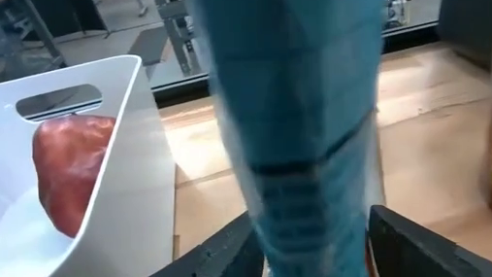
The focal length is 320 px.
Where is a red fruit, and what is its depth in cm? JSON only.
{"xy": [72, 136], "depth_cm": 17.5}
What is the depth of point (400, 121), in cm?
24.7
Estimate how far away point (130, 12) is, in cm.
457.1
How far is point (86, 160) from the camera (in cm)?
16.9
